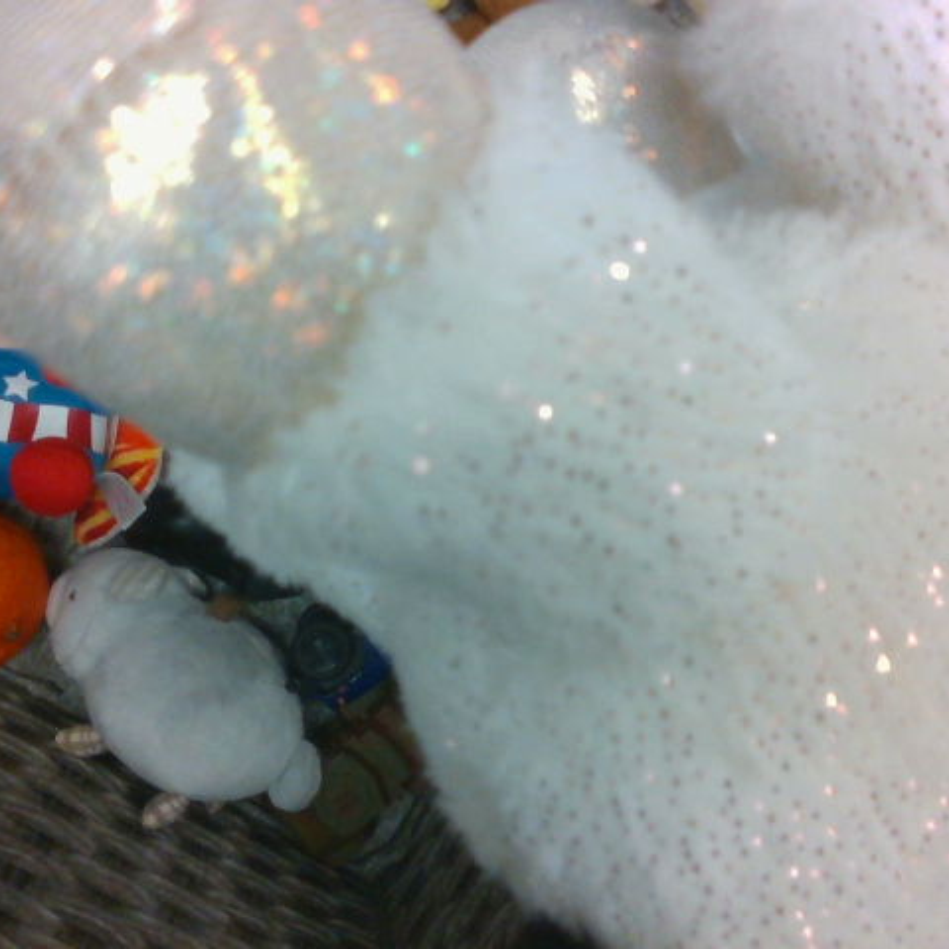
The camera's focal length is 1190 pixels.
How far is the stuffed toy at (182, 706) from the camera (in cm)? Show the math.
True size ≈ 10.3 cm
Edge pixels: (165, 562), (194, 797)
Size in the image = √((194 - 165)² + (797 - 562)²) = 237 px
Distance = focal length × true size / size in the image = 1190 × 10.3 / 237 = 51.7 cm
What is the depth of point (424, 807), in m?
0.583
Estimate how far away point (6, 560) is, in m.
0.533
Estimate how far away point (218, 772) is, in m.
0.514
